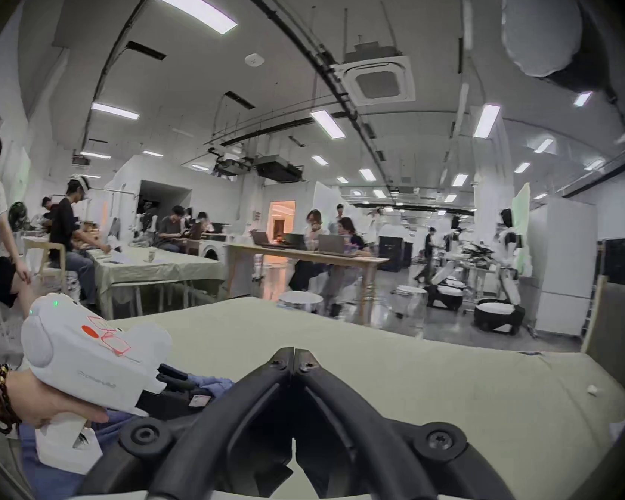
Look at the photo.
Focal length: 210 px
Which is nearer to the camera, would you say: the surface at (398, 401) or the surface at (252, 332)?
surface at (398, 401)
Let me know whether the surface at (354, 202) is farther from the camera than 20 meters.
no
Is the surface at (240, 103) nearer the camera than the surface at (259, 255), or is it the reverse?
surface at (259, 255)
Give the depth of the surface at (226, 195) relative to the camera. In metres, please.
7.38
Report the depth value at the surface at (270, 107). In metres, please.
5.70
What distance is there between the surface at (398, 401) and the surface at (354, 202) in metres?
9.30
